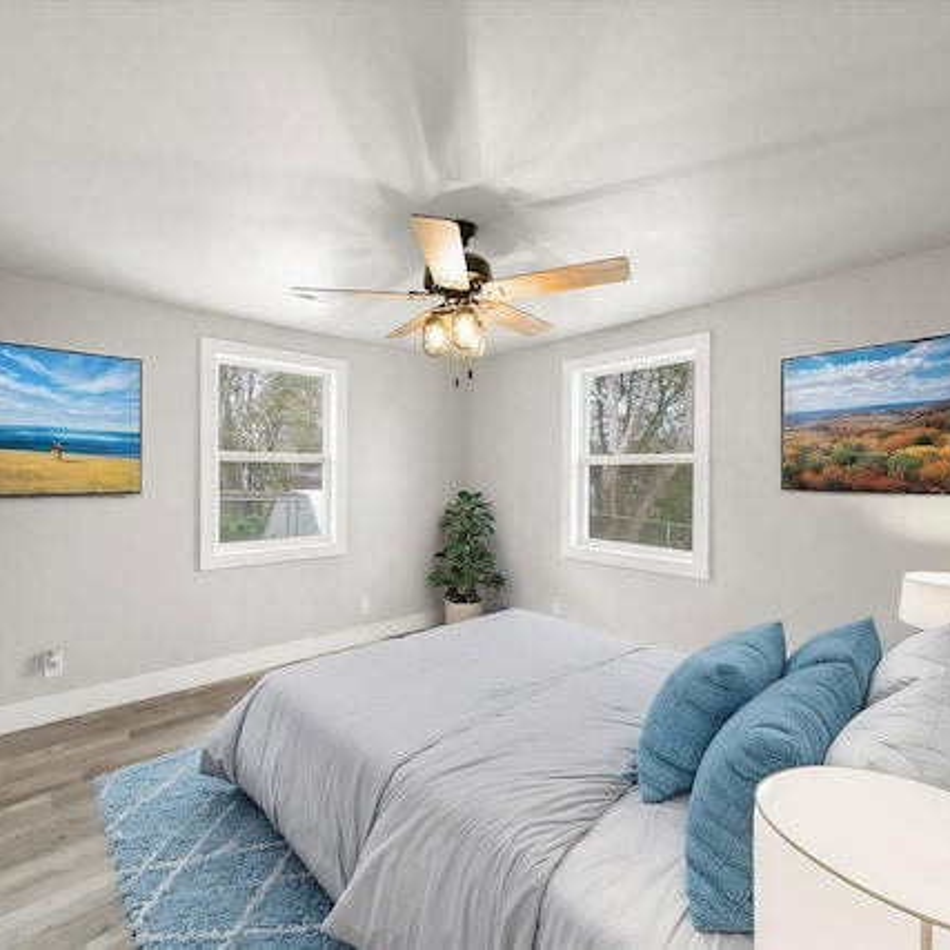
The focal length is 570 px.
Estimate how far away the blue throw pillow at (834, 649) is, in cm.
164.5
